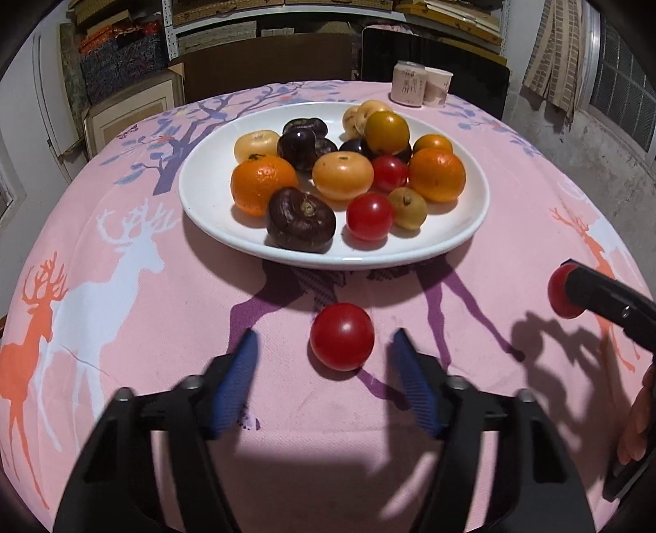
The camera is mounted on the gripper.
Operator: Depth of the red tomato at (342, 336) from the viewer?
A) 5.4 centimetres B) 10.5 centimetres C) 2.8 centimetres
Robot: B)
Operator: Compared with the spot at (143, 370), is the white oval plate at (437, 231) farther from the camera?
A) Yes B) No
Robot: A)
Operator: Straight-line distance, the spot at (455, 271) to the red tomato at (342, 336)?
A) 9.8 centimetres B) 19.0 centimetres
Robot: A)
Operator: quick check: the spot at (392, 378) or the spot at (455, 271) closer to cam?
A) the spot at (392, 378) B) the spot at (455, 271)
Robot: A)
Operator: Depth check: is the spot at (359, 299) in front of the spot at (417, 381) from the camera's point of view?
A) No B) Yes
Robot: A)
Operator: Work out how far the pink tablecloth at (123, 308) is from the camera's viewpoint.
A) 13.0 centimetres B) 45.3 centimetres C) 84.7 centimetres D) 24.3 centimetres
Robot: A)
